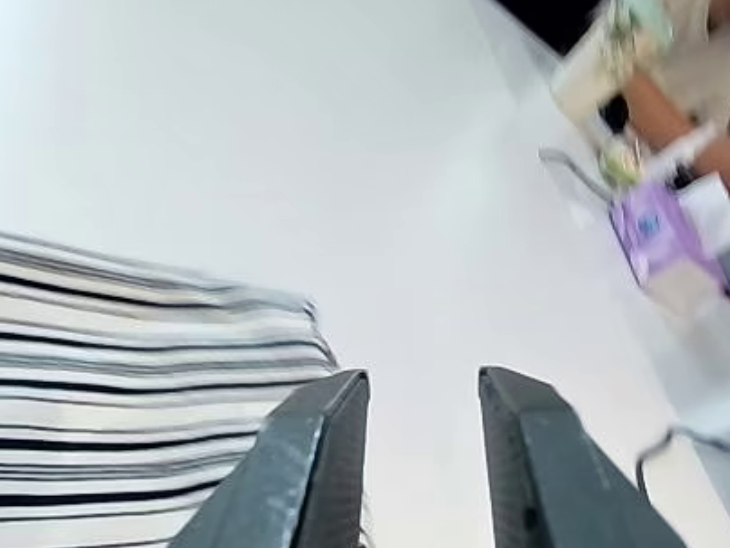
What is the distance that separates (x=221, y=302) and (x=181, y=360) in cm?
3.6

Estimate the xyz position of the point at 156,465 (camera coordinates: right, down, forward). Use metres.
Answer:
(-0.073, 0.068, 0.197)

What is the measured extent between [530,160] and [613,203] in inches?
6.31

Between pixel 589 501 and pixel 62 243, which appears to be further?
pixel 62 243

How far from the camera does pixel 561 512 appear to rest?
5.6 centimetres

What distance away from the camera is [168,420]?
0.685ft

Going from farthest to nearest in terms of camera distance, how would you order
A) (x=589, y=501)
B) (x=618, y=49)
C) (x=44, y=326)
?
(x=618, y=49), (x=44, y=326), (x=589, y=501)

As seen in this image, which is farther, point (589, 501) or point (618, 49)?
point (618, 49)

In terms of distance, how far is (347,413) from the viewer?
0.08m

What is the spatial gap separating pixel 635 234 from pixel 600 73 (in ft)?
0.85

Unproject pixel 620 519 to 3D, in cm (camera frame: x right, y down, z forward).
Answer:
(2.8, 2.7, 5.5)

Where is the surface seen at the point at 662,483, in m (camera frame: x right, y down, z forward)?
(0.232, 0.163, 0.389)

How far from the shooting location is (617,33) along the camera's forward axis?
728 mm

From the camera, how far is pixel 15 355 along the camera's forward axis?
194 mm

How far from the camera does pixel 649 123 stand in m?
0.99

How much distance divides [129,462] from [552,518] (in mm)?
175

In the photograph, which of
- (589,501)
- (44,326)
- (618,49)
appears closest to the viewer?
(589,501)

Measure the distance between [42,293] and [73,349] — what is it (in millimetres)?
23

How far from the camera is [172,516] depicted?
0.19 m

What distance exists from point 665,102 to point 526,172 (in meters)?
0.60

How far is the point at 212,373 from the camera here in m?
0.23

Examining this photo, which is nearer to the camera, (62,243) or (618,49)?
(62,243)

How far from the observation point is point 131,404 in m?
0.20
